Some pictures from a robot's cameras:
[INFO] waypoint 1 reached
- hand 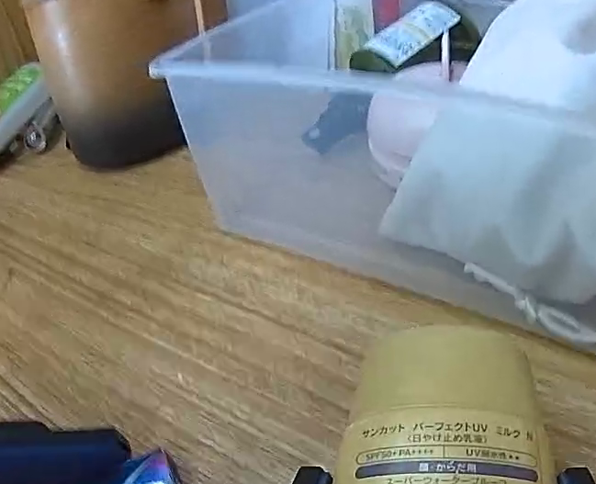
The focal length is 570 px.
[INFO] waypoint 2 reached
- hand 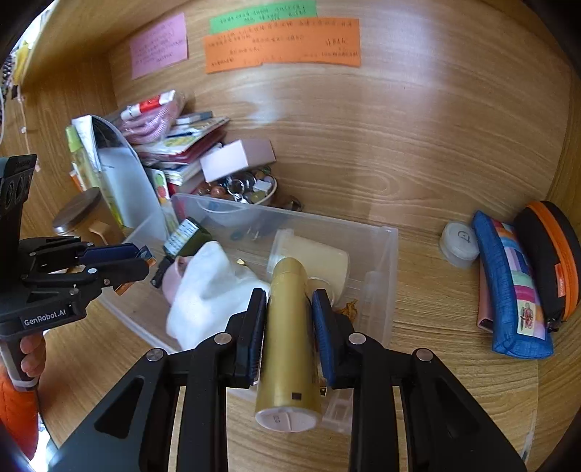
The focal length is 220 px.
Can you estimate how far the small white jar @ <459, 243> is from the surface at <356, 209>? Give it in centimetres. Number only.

15.8

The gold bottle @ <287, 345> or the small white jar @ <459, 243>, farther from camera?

small white jar

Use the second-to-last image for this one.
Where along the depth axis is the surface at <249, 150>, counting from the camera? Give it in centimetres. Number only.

18.3

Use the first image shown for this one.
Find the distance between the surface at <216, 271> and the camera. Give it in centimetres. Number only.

21.1

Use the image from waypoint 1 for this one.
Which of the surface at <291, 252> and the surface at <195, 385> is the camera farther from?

surface at <291, 252>

